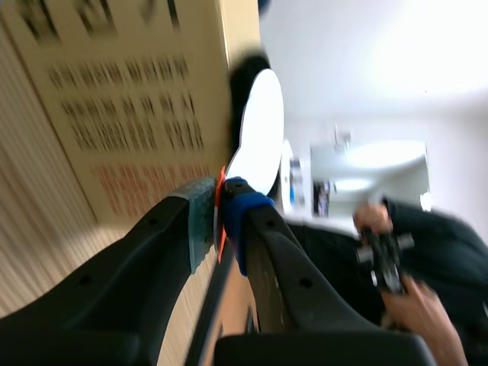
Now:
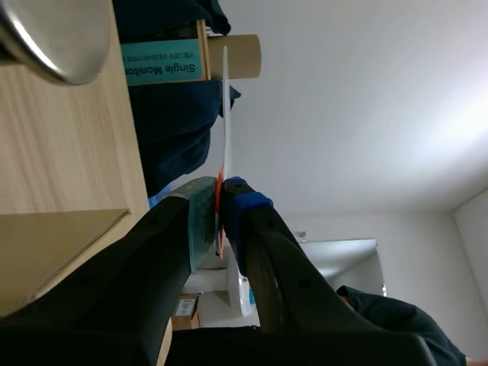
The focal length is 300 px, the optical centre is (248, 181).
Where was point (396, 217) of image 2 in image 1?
[453, 121]
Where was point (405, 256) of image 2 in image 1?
[456, 162]
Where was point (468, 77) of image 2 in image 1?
out of view
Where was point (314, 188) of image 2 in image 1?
[366, 83]
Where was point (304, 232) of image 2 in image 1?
[349, 135]
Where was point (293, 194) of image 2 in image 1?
[342, 91]
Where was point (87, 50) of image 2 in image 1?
out of view
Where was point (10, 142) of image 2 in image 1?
out of view
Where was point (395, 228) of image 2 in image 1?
[450, 132]
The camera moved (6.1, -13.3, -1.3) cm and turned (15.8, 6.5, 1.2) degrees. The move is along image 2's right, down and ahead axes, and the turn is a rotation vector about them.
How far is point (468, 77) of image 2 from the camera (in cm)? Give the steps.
Same point in image 1: out of view, so can't triangulate
Estimated depth ≈ 112.5 cm
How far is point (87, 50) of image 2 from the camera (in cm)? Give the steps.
Same point in image 1: out of view, so can't triangulate
Estimated depth ≈ 8.6 cm
